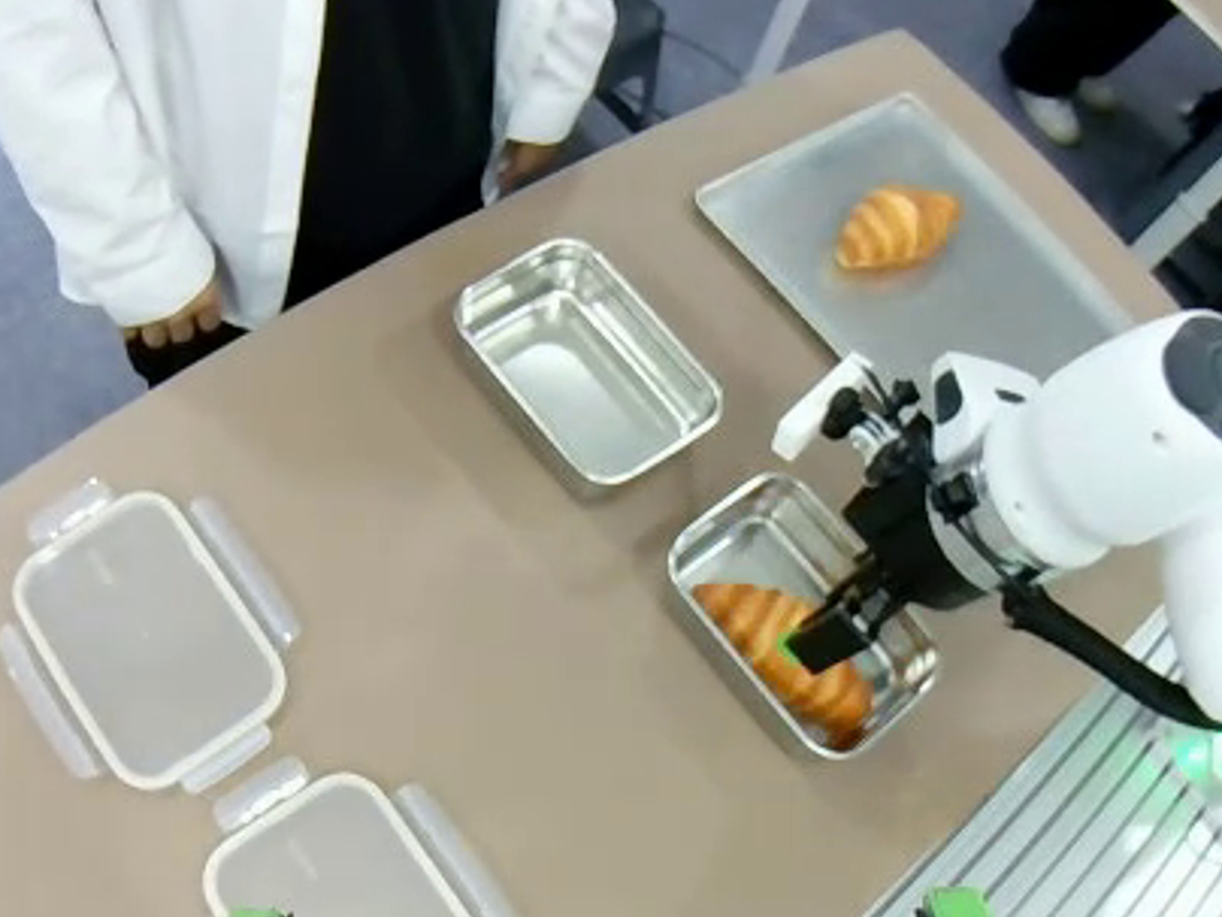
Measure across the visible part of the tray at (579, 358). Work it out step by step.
Actual size: about 18.3 cm
Edge pixels: (504, 266), (661, 458)
Size in pixels = sqrt((661 - 504)^2 + (458 - 266)^2) = 248 px
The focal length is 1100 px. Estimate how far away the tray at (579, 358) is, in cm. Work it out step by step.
Distance from the camera = focal length * actual size / size in pixels = 1100 * 18.3 / 248 = 81.2 cm
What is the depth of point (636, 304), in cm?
78.0
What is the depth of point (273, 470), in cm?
73.5
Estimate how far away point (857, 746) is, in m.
0.714
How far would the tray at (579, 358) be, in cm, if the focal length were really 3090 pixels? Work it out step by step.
Distance from the camera = focal length * actual size / size in pixels = 3090 * 18.3 / 248 = 228.0 cm
